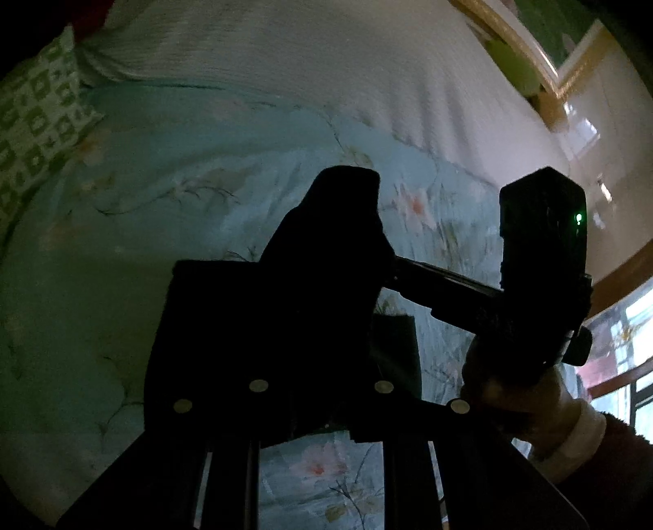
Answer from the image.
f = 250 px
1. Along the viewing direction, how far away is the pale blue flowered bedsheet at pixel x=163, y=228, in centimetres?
About 24.4 cm from the camera.
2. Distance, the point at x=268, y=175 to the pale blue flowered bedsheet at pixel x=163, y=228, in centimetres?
~15.7 cm
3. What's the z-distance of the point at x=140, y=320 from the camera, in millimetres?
Around 199 mm.
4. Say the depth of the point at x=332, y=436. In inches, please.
The point at x=332, y=436 sits about 8.7 in away.
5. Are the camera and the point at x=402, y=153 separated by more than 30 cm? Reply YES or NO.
YES
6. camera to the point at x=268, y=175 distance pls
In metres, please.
Roughly 0.325 m.
